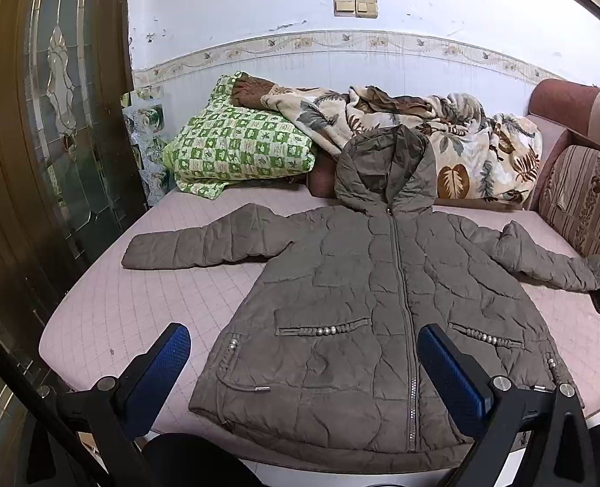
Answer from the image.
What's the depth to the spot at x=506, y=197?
26.7 inches.

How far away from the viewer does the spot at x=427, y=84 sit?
33.8 inches.

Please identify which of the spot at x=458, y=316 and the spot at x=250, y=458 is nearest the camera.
The spot at x=250, y=458.

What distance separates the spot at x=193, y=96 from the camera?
40.8 inches.

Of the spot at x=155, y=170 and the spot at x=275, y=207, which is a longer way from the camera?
The spot at x=155, y=170.

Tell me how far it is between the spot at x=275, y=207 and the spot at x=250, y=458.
25.3 inches.

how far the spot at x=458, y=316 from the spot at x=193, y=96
50.0 inches.

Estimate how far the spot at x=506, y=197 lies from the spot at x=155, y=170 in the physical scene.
53.0 inches.

